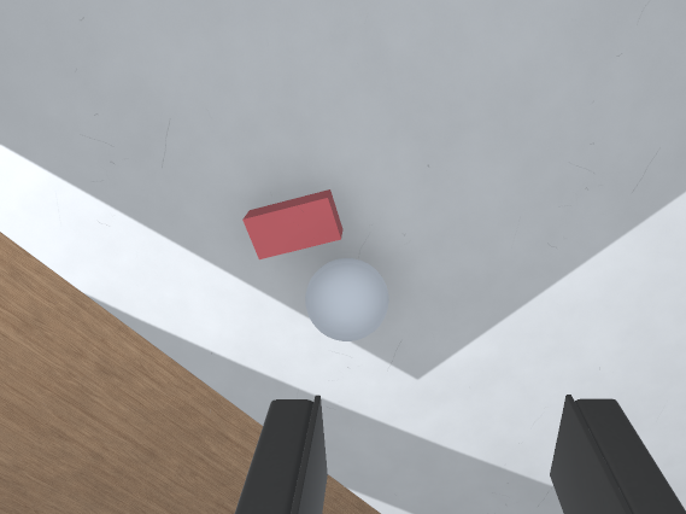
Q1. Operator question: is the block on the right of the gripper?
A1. no

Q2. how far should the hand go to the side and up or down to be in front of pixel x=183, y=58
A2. left by 15.4 cm, then up by 5.9 cm

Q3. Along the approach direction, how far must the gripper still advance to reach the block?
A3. 28.0 cm

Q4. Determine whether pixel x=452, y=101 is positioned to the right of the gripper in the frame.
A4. yes

